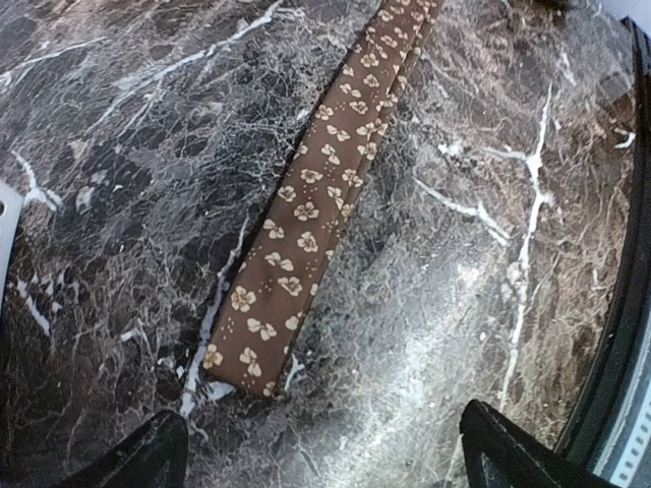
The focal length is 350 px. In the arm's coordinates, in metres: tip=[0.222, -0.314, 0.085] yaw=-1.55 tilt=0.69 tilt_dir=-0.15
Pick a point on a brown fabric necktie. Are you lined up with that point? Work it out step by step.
Brown fabric necktie: at (265, 307)
Spot straight below the gripper: (304, 393)
Offset right in the image ≈ -0.018 m
Offset up in the image ≈ 0.040 m
Image right, in the arm's axes = (cos(yaw), sin(yaw)) = (cos(-1.55), sin(-1.55)) = (0.021, -1.000)
Image up, in the arm's axes = (-sin(yaw), cos(yaw)) = (1.000, 0.021)
Move = offset right × image right + offset up × image up = -0.018 × (0.021, -1.000) + 0.040 × (1.000, 0.021) = (0.040, 0.019) m
Goal = tip + move = (0.222, -0.314) + (0.040, 0.019) = (0.262, -0.295) m
Length of the move = √(0.040² + 0.019²) = 0.044 m
Lined up (within 0.02 m)? 0.044 ≥ 0.02, so no
